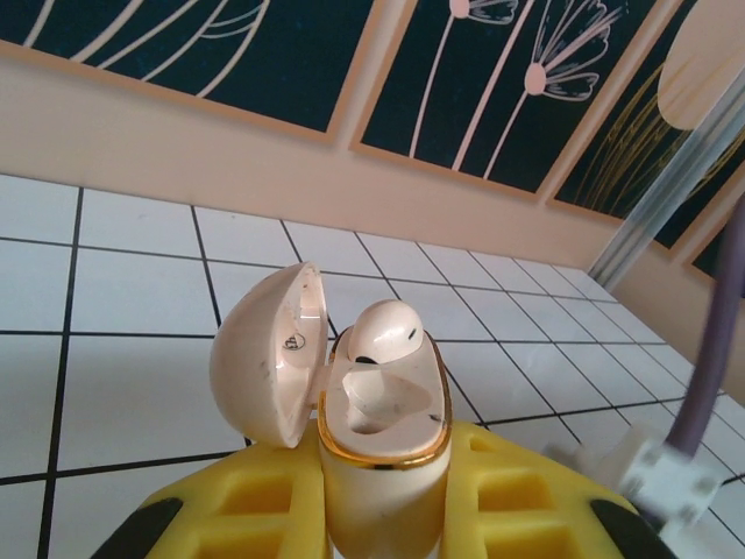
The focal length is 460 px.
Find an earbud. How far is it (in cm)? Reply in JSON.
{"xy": [387, 332], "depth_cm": 9.0}
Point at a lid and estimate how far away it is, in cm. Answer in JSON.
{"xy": [270, 340], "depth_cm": 6.9}
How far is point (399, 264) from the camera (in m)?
0.56
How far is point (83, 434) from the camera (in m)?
0.24
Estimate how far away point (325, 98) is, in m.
0.47
